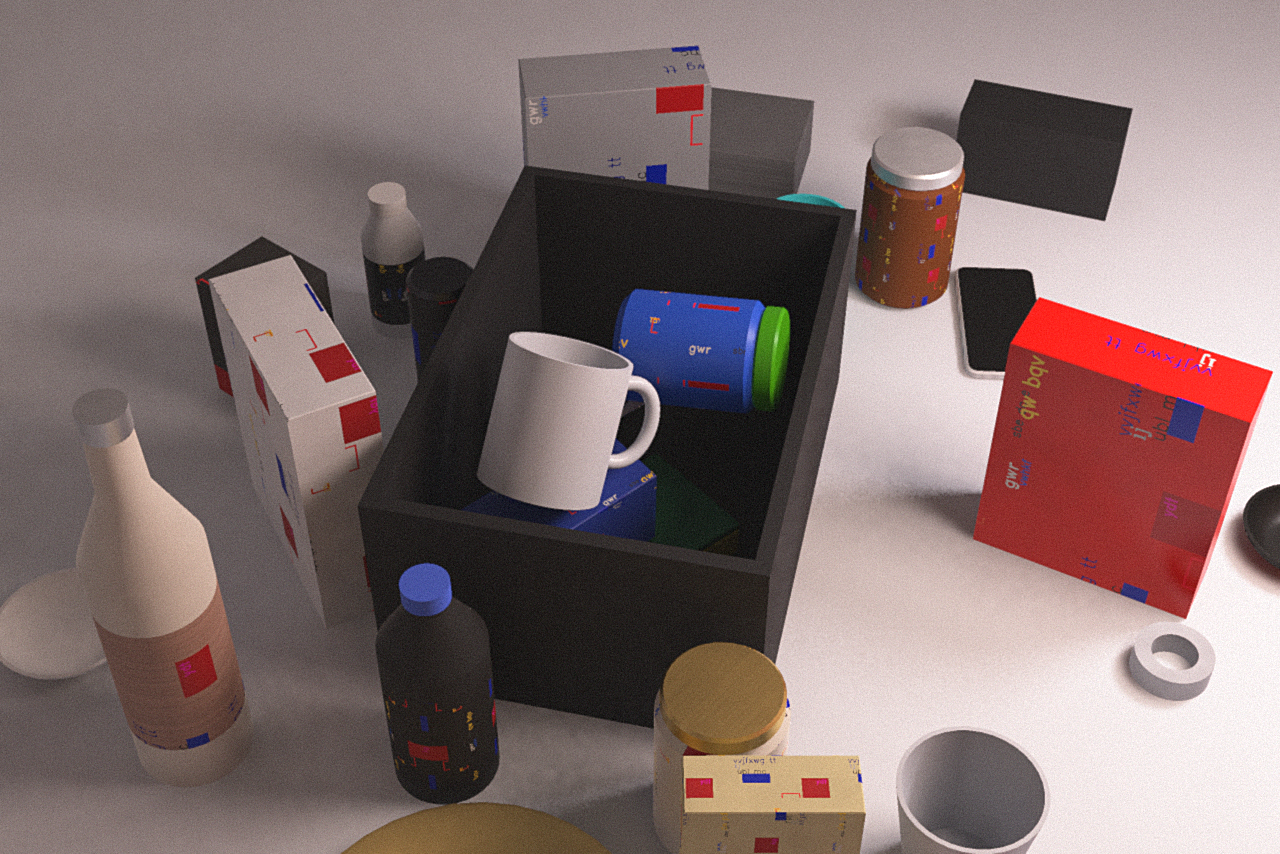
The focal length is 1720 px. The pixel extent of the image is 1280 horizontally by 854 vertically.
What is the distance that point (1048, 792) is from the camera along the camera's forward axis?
1.01m

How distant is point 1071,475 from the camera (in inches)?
47.12

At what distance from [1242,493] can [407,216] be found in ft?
2.26

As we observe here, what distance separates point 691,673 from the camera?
1.02m

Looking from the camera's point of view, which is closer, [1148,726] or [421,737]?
[421,737]

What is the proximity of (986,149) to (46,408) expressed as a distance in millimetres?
847

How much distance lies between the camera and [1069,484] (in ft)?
3.95

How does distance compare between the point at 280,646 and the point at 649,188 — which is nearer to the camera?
the point at 280,646

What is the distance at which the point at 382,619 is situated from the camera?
45.04 inches

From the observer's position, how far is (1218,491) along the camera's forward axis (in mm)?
1142

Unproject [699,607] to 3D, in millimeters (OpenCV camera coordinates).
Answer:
(37, 111, 1063)

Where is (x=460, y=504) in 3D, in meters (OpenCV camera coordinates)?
(-0.132, 0.057, 1.271)

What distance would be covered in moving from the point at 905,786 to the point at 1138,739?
20.4cm

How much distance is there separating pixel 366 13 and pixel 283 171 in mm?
298

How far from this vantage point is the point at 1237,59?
1779 millimetres

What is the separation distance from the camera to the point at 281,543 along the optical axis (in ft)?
4.20
